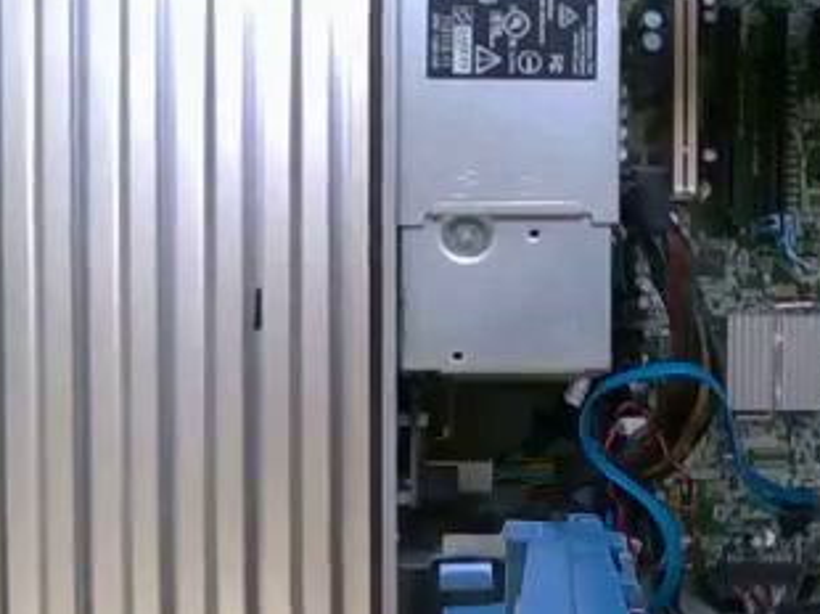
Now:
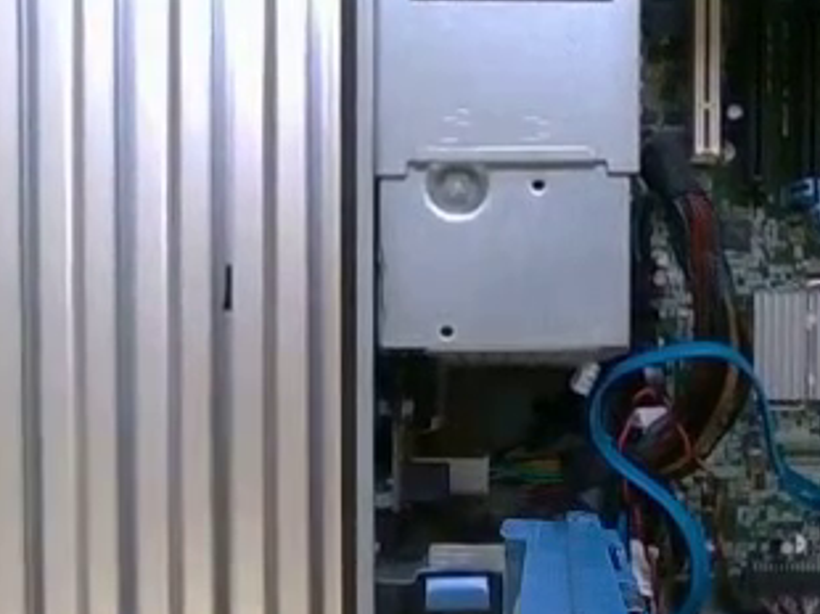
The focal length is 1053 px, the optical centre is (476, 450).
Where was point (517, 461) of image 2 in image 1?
[517, 464]
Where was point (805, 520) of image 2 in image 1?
[772, 516]
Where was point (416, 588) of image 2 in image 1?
[431, 572]
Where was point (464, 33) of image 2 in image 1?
[472, 107]
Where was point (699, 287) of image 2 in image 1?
[675, 313]
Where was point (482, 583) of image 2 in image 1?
[487, 568]
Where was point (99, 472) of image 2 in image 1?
[143, 474]
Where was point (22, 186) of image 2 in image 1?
[74, 218]
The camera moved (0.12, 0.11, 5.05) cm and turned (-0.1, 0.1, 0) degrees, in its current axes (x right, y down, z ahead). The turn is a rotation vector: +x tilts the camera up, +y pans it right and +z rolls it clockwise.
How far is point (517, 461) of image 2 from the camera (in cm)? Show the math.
Same point in image 1: (517, 464)
Lens distortion: small
Corrected for the turn = (517, 464) rotated by (0.1, -0.1, 0) degrees = (515, 462)
Disparity in x = 515 − 517 = -2 px, too small to triangulate
Estimated depth ≈ 34.5 cm
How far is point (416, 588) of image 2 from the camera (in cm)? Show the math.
Same point in image 1: (431, 572)
Lens distortion: small
Corrected for the turn = (431, 572) rotated by (0.1, -0.1, 0) degrees = (429, 570)
Disparity in y = 570 − 588 = -18 px
Pixels from centre = 570 − 450 = 120 px
Depth = (focal length × move down − pixels from centre × move ahead) / disparity = (1053 × 0.11 − 120 × 5.05) / (-18) = (115.83 − 606) / (-18) = -490.17 / (-18) = 27.2 cm
